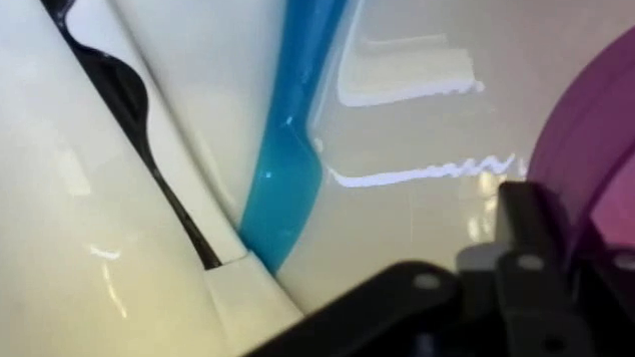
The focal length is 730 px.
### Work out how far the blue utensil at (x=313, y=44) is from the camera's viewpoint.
23.2 cm.

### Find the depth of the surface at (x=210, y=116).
24.6 cm.

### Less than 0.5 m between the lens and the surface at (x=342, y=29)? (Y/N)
Y.

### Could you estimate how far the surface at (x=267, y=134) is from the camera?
24.8 cm.

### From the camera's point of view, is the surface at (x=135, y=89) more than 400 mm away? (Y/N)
N.

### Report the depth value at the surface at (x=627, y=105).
13.5 cm.

